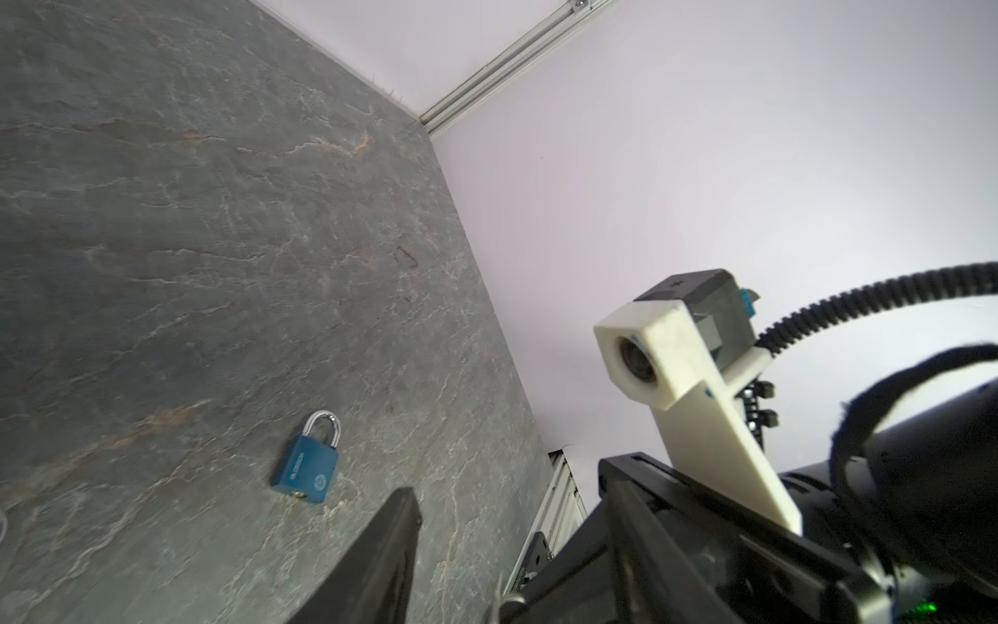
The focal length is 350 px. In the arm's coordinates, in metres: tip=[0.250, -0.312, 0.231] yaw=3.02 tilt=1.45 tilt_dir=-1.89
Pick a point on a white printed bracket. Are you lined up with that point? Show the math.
White printed bracket: pixel (718, 432)
Spot straight below the gripper: (113, 623)
Offset right in the image ≈ 0.049 m
Offset up in the image ≈ 0.028 m
Image right, in the arm's axes = (cos(yaw), sin(yaw)) = (cos(3.02), sin(3.02)) = (-0.993, 0.121)
Image up, in the arm's axes = (-sin(yaw), cos(yaw)) = (-0.121, -0.993)
Move = offset right · image right + offset up · image up = 0.049 · (-0.993, 0.121) + 0.028 · (-0.121, -0.993) = (-0.052, -0.022) m
New position = tip + move = (0.250, -0.312) + (-0.052, -0.022) = (0.198, -0.334) m
Length of the move = √((-0.052)² + (-0.022)²) = 0.056 m
Lined up (within 0.02 m)? 0.056 ≥ 0.02, so no
